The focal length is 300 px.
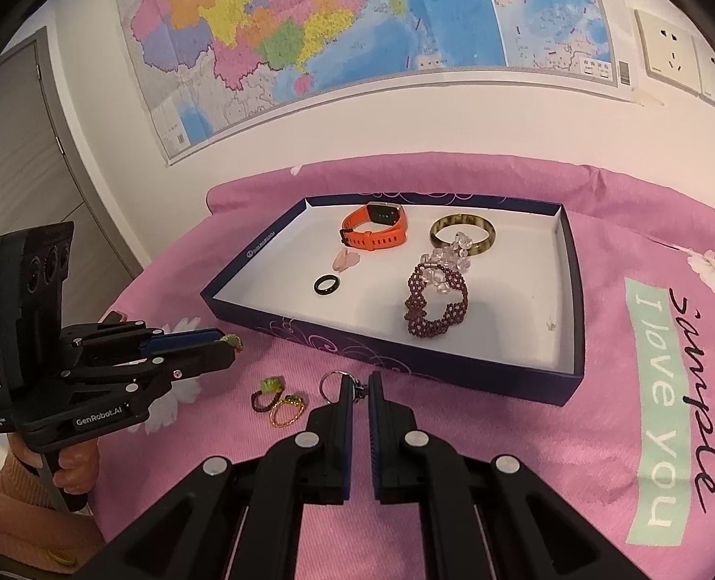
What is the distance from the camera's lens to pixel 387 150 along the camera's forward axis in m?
0.38

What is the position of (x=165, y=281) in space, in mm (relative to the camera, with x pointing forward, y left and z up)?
(377, 291, 19)

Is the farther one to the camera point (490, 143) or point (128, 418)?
point (490, 143)

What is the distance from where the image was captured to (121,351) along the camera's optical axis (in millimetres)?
147

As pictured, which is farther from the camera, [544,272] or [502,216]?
[502,216]

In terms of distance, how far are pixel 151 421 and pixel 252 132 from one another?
0.48 metres

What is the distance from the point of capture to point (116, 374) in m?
0.11

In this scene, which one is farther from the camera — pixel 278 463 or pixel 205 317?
pixel 205 317

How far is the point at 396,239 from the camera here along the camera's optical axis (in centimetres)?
26.7

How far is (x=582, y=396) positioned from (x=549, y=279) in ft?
0.33

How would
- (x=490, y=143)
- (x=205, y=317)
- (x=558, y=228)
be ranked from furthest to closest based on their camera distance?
(x=490, y=143), (x=205, y=317), (x=558, y=228)

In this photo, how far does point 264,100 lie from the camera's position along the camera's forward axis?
39.6 cm

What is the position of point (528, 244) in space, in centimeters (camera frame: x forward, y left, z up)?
(23.0, -15.3, 4.3)

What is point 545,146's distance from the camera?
0.27 meters

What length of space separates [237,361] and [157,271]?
0.33 meters

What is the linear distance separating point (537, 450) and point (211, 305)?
0.28 metres

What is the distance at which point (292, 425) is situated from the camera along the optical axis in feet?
0.54

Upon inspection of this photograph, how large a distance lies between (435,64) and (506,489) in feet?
1.26

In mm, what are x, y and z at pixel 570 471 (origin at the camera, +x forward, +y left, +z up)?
(96, -107, -88)

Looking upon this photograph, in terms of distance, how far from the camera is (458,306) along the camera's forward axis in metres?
0.19

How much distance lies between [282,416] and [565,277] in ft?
0.74

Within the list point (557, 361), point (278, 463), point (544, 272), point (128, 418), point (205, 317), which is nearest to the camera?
point (278, 463)

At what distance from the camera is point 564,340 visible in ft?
0.50
